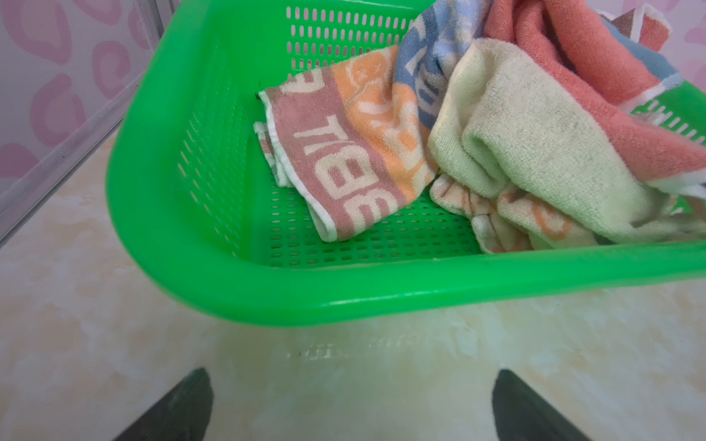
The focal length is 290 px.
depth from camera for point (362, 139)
Approx. 226 mm.
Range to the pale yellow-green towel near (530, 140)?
Approx. 168 mm.
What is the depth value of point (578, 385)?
Approx. 181 mm.
